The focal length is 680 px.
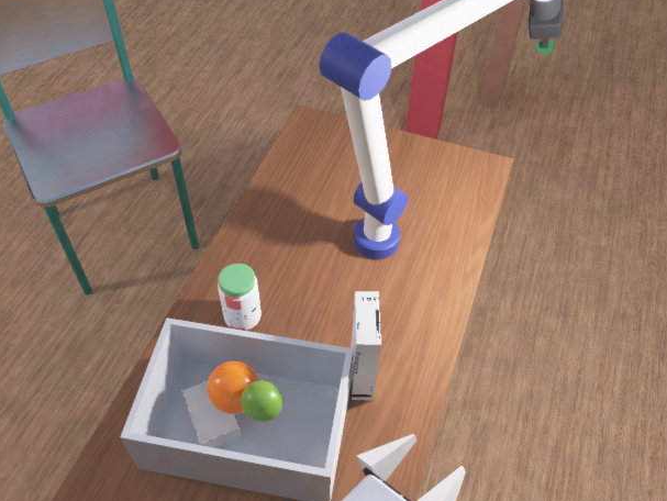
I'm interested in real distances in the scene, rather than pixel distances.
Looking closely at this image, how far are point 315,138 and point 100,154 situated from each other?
0.779m

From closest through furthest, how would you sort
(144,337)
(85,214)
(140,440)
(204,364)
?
(140,440)
(204,364)
(144,337)
(85,214)

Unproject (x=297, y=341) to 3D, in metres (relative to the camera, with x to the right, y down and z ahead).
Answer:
(-0.057, 0.140, 1.050)

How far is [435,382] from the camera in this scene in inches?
45.02

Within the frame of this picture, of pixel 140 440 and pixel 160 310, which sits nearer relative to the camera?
pixel 140 440

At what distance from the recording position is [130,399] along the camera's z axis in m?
1.114

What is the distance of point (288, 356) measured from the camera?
1079 mm

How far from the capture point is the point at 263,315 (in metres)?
1.218

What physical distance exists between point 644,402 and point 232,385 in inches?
57.59

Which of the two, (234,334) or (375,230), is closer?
(234,334)

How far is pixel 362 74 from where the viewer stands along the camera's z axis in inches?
34.49

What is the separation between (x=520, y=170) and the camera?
2575mm

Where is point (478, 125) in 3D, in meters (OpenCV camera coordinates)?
(0.583, -0.503, 2.729)

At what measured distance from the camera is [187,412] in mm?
1099

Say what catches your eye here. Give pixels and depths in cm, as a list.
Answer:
- box (209, 418): 106.1 cm
- jar (240, 297): 111.7 cm

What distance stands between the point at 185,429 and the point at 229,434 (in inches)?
3.15

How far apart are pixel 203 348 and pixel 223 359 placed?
0.040 m

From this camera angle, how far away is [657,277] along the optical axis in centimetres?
227.9
